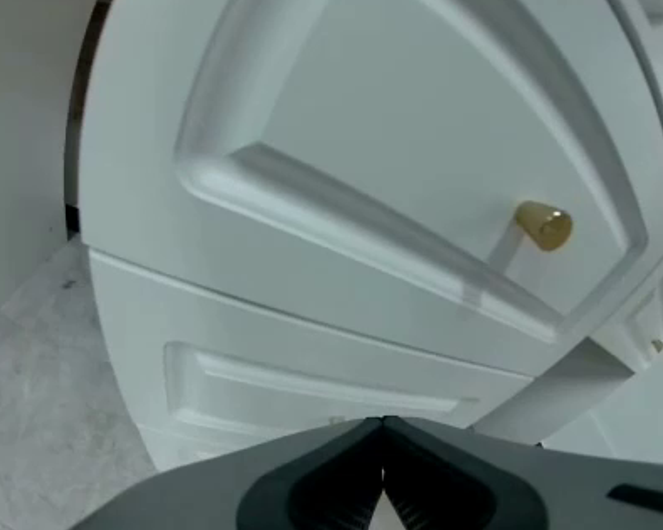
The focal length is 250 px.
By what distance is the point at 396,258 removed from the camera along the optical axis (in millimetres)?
120

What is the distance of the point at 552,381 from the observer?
53.6cm

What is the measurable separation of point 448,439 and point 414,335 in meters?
0.085

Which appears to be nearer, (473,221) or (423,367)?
(473,221)

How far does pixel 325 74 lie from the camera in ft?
0.252

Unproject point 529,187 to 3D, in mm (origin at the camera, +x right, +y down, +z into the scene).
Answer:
(91, -40, 97)

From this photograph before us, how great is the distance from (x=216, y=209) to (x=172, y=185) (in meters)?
0.020

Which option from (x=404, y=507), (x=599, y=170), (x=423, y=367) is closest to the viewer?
(x=404, y=507)

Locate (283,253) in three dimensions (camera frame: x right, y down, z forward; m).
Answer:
(-0.021, -0.005, 0.113)

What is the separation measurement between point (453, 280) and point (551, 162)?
0.079 metres

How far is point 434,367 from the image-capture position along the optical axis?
17.2 centimetres

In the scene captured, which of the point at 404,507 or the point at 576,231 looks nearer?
the point at 404,507

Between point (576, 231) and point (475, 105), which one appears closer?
point (475, 105)

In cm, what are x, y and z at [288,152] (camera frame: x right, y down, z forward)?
(-1.6, -4.1, 9.2)

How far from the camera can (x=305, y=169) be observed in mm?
96

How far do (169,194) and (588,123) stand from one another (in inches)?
7.39

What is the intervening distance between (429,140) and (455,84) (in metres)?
0.023

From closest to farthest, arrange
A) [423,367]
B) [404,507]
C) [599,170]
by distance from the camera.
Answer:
[404,507], [599,170], [423,367]

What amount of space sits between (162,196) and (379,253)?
9.5 centimetres

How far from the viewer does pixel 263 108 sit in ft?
0.271

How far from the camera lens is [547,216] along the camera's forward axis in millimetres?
83

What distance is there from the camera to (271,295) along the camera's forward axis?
0.125 meters

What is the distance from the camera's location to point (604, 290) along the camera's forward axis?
0.138 meters
